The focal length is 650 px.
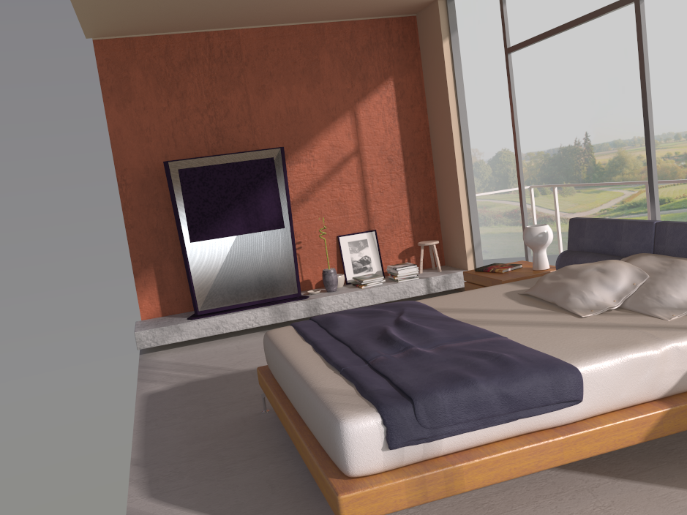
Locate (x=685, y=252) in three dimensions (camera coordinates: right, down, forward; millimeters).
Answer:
(1937, -27, 3716)

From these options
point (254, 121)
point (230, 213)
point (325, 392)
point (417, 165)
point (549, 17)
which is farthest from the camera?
point (549, 17)

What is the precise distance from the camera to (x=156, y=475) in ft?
11.7

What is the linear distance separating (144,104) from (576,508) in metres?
5.54

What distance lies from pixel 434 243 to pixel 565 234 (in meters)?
17.1

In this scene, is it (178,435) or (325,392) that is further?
(178,435)

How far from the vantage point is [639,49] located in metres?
4.38

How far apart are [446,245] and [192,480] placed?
4.76 meters

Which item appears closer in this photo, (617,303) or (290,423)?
(290,423)

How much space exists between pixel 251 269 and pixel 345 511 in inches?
169

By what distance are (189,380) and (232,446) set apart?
5.29 ft

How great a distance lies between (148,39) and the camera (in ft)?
21.4

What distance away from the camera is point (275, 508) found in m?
3.03

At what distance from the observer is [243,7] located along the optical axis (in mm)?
6064

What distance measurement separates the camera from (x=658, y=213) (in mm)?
4493

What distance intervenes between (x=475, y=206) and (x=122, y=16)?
157 inches

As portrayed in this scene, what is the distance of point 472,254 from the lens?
713cm

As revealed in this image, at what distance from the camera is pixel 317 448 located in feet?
9.47

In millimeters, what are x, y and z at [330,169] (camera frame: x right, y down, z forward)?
(-147, -979, 7194)

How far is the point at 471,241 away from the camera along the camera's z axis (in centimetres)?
712

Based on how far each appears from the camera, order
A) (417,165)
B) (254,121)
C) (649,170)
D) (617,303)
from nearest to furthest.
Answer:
(617,303)
(649,170)
(254,121)
(417,165)

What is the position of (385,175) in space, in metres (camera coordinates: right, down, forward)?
(0.48, -0.93, 7.38)

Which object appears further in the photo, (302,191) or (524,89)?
(524,89)
